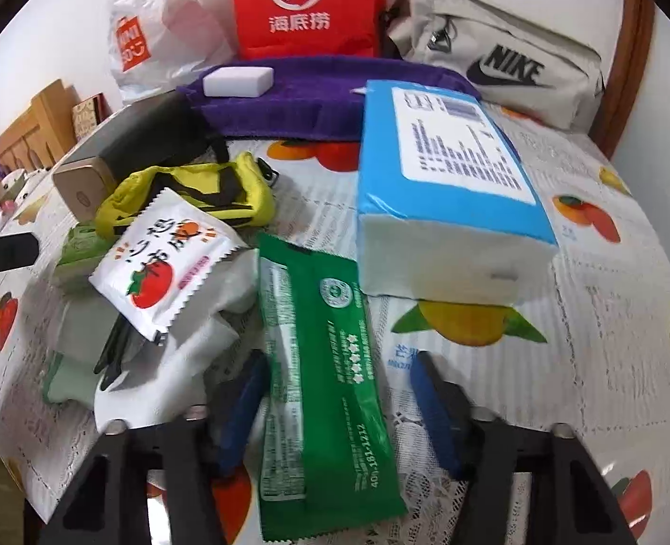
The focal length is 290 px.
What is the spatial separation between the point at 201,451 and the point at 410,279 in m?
0.11

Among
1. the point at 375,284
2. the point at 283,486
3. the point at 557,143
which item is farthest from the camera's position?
the point at 557,143

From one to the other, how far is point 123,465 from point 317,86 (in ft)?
1.33

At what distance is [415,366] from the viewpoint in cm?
10.6

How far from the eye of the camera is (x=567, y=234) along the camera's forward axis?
6.82 inches

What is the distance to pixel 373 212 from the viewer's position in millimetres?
102

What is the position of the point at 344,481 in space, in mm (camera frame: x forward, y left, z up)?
(89, -3, -78)

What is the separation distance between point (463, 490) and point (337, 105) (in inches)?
10.29

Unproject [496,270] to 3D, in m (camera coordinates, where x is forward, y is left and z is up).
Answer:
(0.115, -0.071, 0.001)

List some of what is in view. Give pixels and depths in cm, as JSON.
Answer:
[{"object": "dark green wipes packet", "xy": [325, 382], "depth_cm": 11.0}, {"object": "blue tissue pack", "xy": [447, 187], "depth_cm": 10.7}, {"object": "white tomato-print sachet", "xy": [159, 262], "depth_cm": 10.9}]

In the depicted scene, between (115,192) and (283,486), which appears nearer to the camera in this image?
(283,486)

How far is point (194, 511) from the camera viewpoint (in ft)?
0.13

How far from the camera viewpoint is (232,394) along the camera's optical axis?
8.3 centimetres

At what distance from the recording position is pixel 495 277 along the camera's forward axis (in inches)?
4.69

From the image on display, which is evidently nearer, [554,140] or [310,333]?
[310,333]

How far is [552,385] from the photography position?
0.11m

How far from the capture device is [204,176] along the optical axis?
172mm

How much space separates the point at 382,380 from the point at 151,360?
0.10 m
